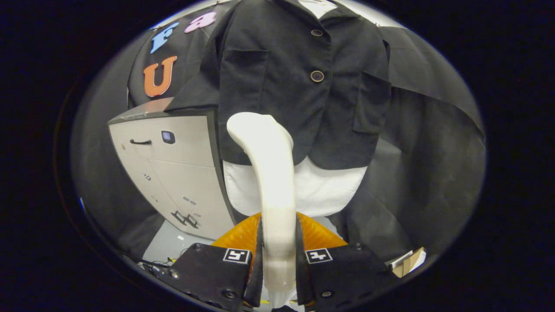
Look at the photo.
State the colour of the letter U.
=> The letter U is orange.
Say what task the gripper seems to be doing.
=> Holding a white, curved-ended object in front of a garment
Let me know whether the light grey cabinet at 173,173 is farther from the camera than 10 centimetres. (Y/N)
=> Y
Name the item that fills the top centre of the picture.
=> A buttoned jacket
